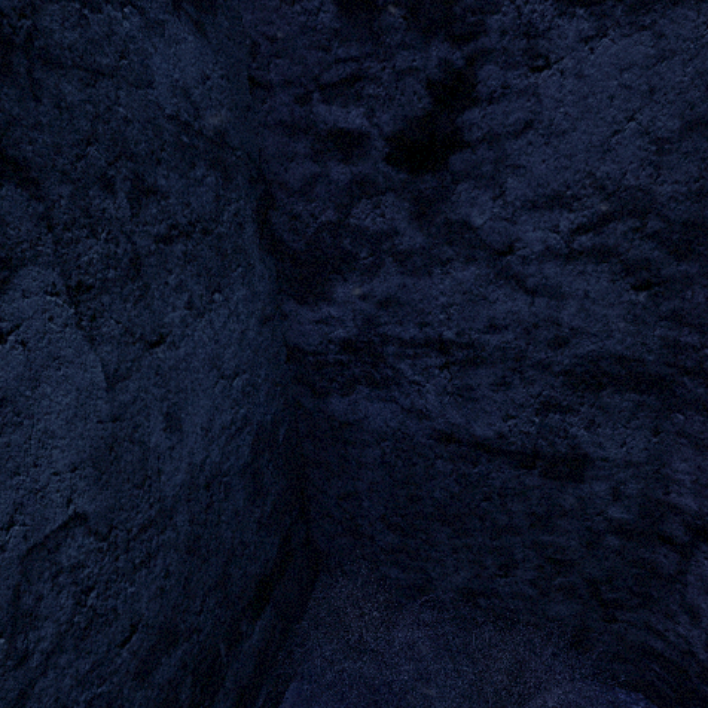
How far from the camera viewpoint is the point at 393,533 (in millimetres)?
2828

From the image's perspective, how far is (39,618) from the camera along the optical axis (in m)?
1.29

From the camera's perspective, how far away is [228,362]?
2119mm

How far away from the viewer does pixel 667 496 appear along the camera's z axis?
2218 millimetres

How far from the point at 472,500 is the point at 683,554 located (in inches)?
38.3

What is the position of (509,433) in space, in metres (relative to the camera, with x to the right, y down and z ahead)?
(0.78, 0.40, 2.39)

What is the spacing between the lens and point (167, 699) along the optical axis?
5.81 feet

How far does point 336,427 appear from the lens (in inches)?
107

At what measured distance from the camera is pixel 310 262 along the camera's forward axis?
96.9 inches

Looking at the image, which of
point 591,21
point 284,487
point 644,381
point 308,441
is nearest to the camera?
point 591,21

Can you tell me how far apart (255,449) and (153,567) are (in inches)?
29.4

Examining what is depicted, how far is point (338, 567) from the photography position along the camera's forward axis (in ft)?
10.0

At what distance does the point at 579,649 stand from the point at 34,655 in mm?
2660

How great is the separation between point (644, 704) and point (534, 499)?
130 cm

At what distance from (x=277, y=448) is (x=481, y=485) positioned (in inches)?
43.6

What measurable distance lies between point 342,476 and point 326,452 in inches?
6.9

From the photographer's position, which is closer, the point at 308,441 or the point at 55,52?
the point at 55,52

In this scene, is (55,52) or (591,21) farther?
(591,21)

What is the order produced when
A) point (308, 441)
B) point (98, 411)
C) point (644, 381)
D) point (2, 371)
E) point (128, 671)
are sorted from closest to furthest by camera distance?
point (2, 371) < point (98, 411) < point (128, 671) < point (644, 381) < point (308, 441)

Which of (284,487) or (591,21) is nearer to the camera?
(591,21)

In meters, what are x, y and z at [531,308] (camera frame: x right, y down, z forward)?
(0.81, -0.21, 2.17)

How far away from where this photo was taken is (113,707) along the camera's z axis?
1.53 m

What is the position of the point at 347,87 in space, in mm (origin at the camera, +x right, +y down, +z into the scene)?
(-31, -1193, 2137)
